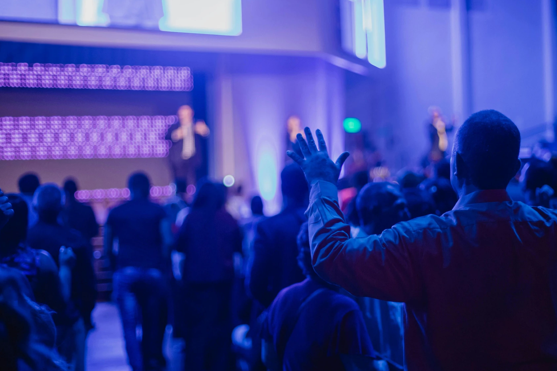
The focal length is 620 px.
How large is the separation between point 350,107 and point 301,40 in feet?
18.7

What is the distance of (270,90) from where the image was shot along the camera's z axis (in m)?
12.1

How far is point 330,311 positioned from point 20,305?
107 cm

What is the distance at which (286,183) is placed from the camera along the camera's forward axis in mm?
3687

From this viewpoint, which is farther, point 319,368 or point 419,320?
point 319,368

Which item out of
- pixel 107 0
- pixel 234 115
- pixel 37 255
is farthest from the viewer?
pixel 234 115

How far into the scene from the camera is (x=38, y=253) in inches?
119

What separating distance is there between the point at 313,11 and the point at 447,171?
7.58 metres

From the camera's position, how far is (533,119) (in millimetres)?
18797

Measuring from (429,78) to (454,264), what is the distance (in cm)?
1715

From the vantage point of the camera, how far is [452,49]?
59.1 ft

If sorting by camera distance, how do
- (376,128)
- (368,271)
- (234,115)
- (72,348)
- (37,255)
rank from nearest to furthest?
1. (368,271)
2. (37,255)
3. (72,348)
4. (234,115)
5. (376,128)

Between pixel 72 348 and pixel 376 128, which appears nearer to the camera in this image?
pixel 72 348

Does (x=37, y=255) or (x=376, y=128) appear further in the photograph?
(x=376, y=128)

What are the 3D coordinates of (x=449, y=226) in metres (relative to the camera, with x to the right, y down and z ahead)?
(0.41, 0.10, 1.45)

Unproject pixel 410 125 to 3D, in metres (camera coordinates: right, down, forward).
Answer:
(3.76, -1.71, 17.53)

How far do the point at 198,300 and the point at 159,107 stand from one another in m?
8.64

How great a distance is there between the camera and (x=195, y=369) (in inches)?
197

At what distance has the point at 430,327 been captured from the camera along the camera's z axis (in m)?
1.44

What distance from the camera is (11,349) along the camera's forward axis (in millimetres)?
1146

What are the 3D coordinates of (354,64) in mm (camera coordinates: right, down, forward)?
(1601, -2538, 13085)

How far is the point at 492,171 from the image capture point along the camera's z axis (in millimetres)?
1489

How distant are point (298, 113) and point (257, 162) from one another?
127 centimetres
